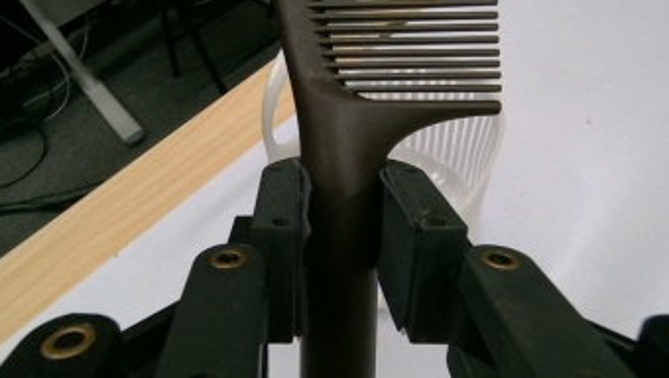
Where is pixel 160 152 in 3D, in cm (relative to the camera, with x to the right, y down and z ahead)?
(-16.5, -3.4, 39.4)

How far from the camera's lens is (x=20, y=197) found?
1.25 meters

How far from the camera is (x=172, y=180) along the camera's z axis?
0.37 metres

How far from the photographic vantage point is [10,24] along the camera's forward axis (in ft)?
4.54

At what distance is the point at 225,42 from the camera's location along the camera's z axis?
1.52m

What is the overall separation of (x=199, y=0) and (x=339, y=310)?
105.7cm

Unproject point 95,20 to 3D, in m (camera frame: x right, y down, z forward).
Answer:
(-0.974, -0.686, 1.677)

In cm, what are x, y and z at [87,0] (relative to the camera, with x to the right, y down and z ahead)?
(-82.7, -63.0, 137.6)

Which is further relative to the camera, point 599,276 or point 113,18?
point 113,18

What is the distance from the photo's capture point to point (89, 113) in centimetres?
143.9

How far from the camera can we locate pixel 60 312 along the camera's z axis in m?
0.29

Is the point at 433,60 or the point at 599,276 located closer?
the point at 433,60

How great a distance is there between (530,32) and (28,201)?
1.40 metres

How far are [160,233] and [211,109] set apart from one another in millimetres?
155

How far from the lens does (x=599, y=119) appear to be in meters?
0.33

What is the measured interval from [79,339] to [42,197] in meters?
1.45

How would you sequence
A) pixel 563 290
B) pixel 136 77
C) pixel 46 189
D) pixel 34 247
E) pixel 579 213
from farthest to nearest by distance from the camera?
pixel 136 77 → pixel 46 189 → pixel 34 247 → pixel 579 213 → pixel 563 290

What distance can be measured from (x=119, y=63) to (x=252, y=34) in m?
0.53

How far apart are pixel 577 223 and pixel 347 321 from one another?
233 millimetres

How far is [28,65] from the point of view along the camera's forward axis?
62.23 inches

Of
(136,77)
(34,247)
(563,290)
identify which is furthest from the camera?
(136,77)

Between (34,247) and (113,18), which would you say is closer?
(34,247)

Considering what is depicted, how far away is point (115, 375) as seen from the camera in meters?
0.06
